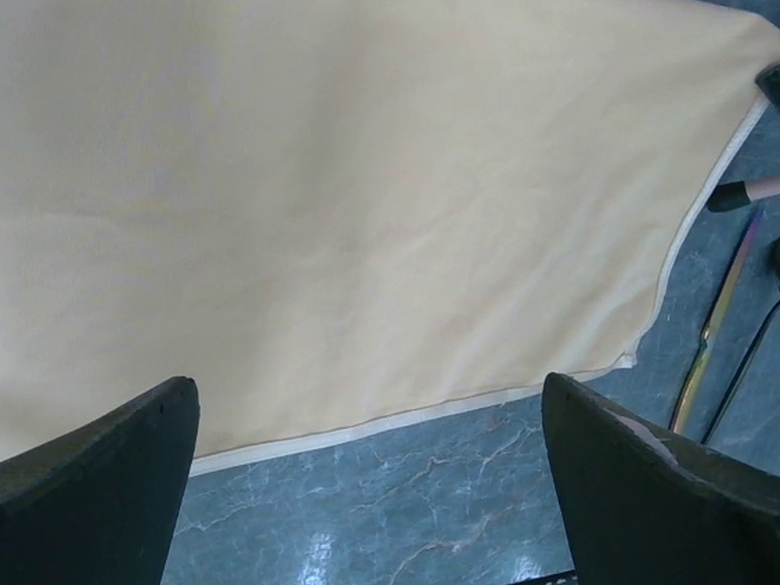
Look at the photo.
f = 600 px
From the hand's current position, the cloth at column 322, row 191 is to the left.
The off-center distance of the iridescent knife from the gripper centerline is 28.2 cm to the right.
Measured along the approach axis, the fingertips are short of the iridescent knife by 22.1 cm.
